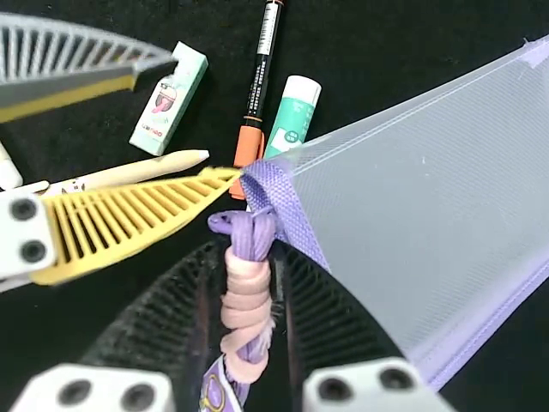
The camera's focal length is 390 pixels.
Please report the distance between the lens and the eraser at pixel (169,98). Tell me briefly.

I'd estimate 211 millimeters.

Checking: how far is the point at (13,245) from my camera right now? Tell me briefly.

93 millimeters from the camera.

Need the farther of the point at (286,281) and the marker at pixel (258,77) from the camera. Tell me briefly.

The marker at pixel (258,77), I'd say.

